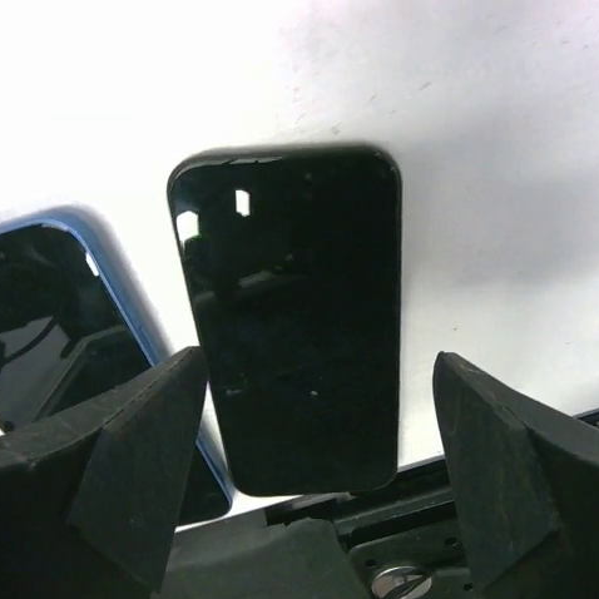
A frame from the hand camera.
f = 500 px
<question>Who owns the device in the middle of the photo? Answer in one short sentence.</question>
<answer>The photo can't tell us who owns it.</answer>
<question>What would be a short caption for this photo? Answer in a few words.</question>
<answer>Gripper above two phones</answer>
<question>The black phone near (295, 326): nearer than 6.7 cm to the end effector's fingertips?</question>
<answer>Yep.</answer>
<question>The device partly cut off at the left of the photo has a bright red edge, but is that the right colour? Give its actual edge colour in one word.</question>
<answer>Blue</answer>
